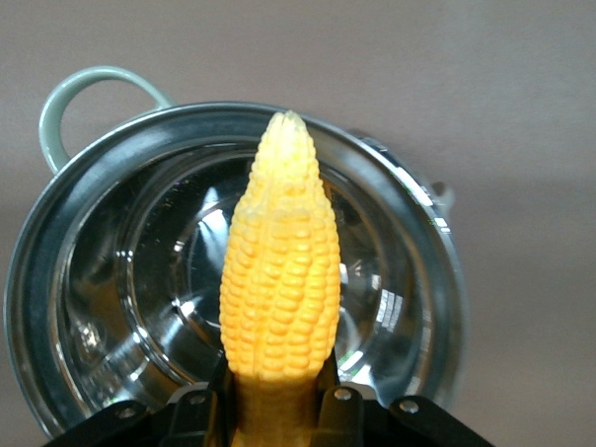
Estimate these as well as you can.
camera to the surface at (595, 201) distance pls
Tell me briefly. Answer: Along the camera's viewing axis, the surface at (595, 201) is 29.4 cm out.
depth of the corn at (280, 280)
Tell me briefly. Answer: The corn at (280, 280) lies at roughly 12.5 cm from the camera.
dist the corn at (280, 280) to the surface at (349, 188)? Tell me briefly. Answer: The Euclidean distance from the corn at (280, 280) to the surface at (349, 188) measures 8.8 cm.
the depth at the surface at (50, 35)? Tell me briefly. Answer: The estimated depth of the surface at (50, 35) from the camera is 30.3 cm.
